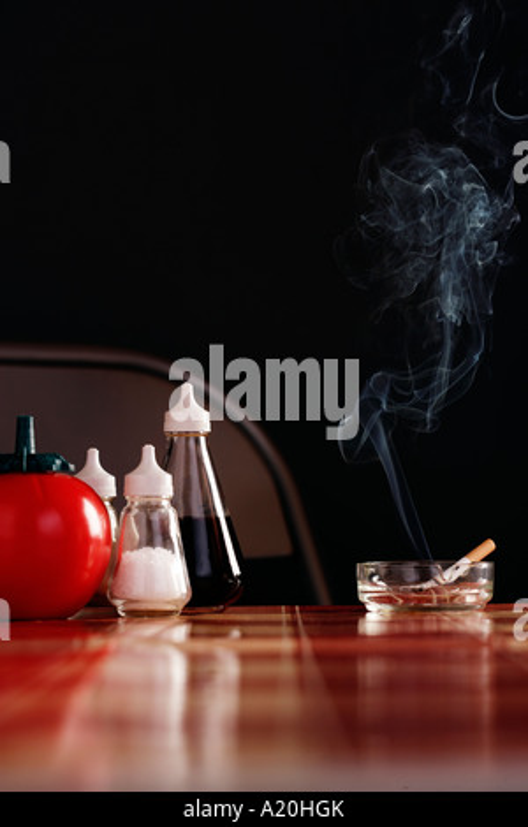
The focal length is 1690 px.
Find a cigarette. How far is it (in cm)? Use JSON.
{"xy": [462, 563], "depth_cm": 130.6}
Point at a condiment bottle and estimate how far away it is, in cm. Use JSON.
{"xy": [201, 507], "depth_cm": 133.3}
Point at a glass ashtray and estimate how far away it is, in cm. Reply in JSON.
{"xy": [425, 585], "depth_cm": 129.5}
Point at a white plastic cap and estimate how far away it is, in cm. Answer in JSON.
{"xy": [187, 412], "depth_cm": 133.8}
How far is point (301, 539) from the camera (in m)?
1.740
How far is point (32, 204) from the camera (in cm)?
176.3
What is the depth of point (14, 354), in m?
1.728
